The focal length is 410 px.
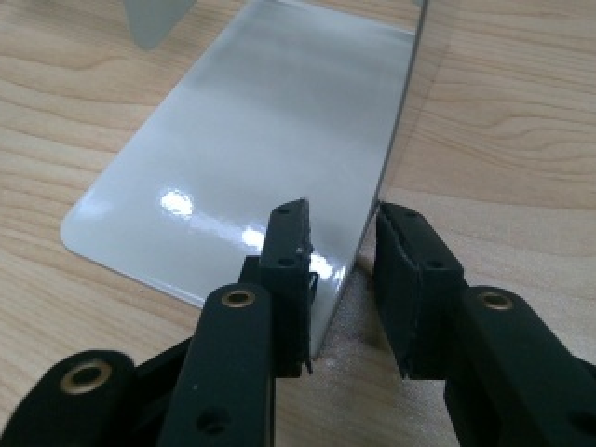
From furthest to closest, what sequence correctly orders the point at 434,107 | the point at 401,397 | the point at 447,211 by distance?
1. the point at 434,107
2. the point at 447,211
3. the point at 401,397

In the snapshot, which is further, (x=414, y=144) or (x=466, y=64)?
(x=466, y=64)

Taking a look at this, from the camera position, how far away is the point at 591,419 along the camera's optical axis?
4.5 cm

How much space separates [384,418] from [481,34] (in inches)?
6.06

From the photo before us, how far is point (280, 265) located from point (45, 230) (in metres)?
0.09

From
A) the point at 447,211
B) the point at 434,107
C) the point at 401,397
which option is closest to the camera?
the point at 401,397

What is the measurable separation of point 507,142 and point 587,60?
0.06 meters

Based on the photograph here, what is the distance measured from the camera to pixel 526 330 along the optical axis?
0.06 m

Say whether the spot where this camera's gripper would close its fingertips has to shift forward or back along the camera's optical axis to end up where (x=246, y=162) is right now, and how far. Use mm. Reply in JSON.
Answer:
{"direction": "forward", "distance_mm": 20}

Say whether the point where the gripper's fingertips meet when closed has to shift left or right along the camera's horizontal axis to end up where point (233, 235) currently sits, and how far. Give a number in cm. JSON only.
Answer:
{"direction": "left", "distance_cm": 3.1}

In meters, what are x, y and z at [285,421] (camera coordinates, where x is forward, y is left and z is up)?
(0.093, 0.003, -0.046)

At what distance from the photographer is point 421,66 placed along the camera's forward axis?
0.16 metres

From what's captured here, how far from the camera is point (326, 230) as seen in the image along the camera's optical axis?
0.390 feet

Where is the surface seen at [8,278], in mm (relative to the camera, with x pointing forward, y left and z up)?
(115, 81, -15)

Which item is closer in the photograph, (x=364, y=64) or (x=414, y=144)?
(x=414, y=144)

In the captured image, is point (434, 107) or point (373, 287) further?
point (434, 107)

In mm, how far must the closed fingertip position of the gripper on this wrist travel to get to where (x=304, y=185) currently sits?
26

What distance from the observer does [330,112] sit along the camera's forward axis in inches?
5.63

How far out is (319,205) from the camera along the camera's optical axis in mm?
123

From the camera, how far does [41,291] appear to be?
0.369ft

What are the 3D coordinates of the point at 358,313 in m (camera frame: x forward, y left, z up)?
(0.106, -0.016, -0.024)

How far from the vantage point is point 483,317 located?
62mm

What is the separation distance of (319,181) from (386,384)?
62mm

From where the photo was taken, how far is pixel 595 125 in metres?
0.14

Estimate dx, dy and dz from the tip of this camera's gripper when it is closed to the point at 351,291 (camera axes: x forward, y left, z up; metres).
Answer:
(-0.003, -0.002, -0.012)

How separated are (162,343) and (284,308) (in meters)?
0.05
